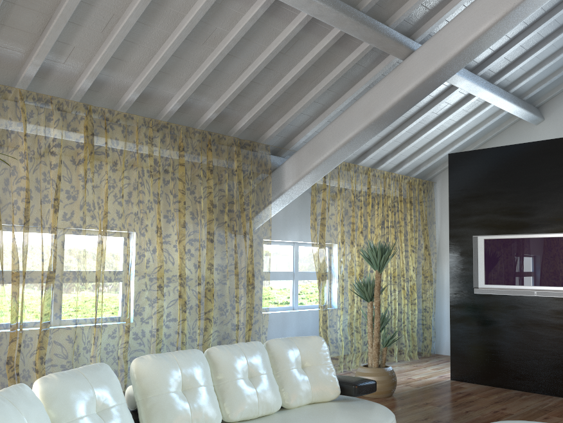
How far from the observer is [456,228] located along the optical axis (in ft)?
21.3

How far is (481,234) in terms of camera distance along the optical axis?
247 inches

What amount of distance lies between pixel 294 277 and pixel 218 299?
3.26m

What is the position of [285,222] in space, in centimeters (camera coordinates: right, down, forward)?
(6, 14, 753)

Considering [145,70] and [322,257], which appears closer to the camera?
[145,70]

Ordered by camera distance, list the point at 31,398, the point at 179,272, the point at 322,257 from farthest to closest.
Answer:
the point at 322,257
the point at 179,272
the point at 31,398

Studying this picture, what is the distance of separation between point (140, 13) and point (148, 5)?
0.10m

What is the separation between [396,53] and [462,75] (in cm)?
111

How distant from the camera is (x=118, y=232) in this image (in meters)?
9.79

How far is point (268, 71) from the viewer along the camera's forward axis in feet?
17.4

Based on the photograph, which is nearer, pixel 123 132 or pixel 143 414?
pixel 143 414

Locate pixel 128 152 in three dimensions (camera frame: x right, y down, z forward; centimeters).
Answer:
(-275, -105, 1032)

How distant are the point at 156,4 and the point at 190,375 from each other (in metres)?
2.70

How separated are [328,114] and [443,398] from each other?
3.12m

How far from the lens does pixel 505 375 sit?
5968 mm

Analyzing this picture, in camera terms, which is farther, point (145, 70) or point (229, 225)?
point (229, 225)

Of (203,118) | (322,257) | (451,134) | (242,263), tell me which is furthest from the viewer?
(322,257)

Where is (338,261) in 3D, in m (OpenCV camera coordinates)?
(1.21, 1.07, 12.10)

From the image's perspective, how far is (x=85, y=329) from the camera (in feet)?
29.8

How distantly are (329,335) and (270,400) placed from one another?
327 inches

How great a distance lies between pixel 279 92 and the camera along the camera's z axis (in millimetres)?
5512

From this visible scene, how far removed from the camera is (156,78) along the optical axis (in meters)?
4.90

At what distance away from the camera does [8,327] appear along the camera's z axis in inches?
352
